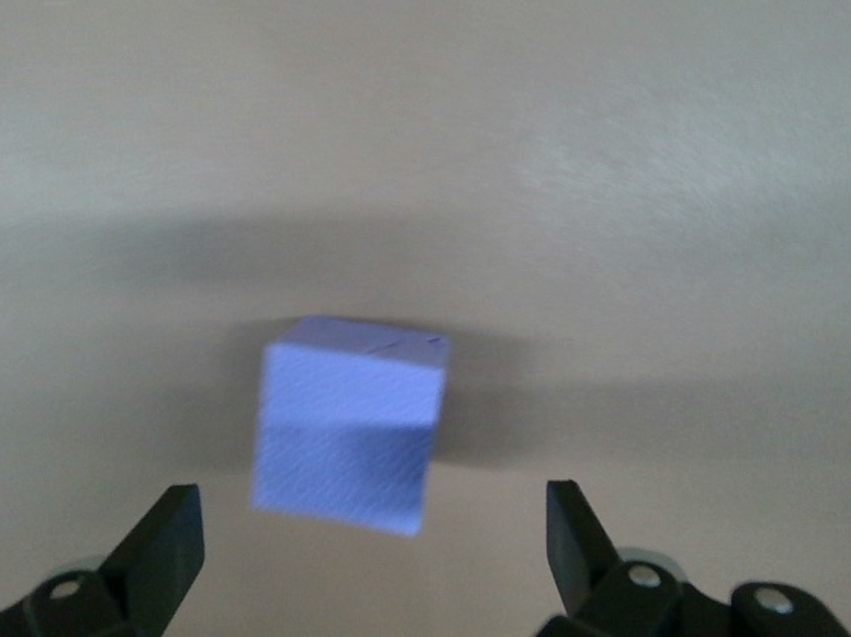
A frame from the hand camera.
1. Is the purple block at pixel (352, 424) more than 0.12 m in width? Write 1 for yes and 0 for no.
0
2. Estimate depth: the purple block at pixel (352, 424).
0.197 m
